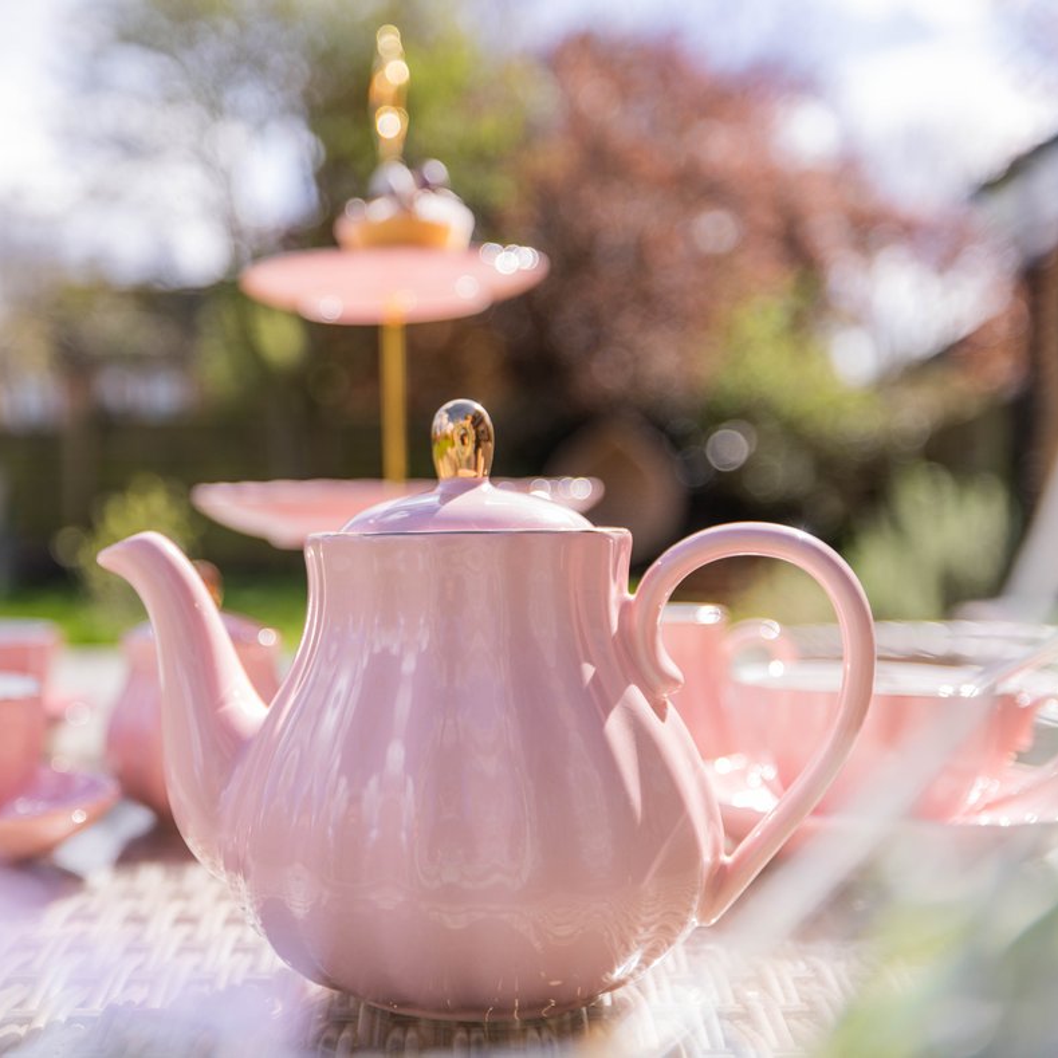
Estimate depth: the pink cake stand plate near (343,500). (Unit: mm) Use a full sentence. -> From the lens, the pink cake stand plate near (343,500) is about 830 millimeters away.
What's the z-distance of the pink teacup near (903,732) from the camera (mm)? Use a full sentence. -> The pink teacup near (903,732) is at a depth of 664 millimeters.
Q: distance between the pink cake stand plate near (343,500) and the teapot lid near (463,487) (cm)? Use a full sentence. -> The 3D distance between the pink cake stand plate near (343,500) and the teapot lid near (463,487) comes to 22.8 centimeters.
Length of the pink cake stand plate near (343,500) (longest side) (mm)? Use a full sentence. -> The span of the pink cake stand plate near (343,500) along its longest direction is 178 millimeters.
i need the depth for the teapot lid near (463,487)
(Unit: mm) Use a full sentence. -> Along the camera's viewing axis, the teapot lid near (463,487) is 608 millimeters out.
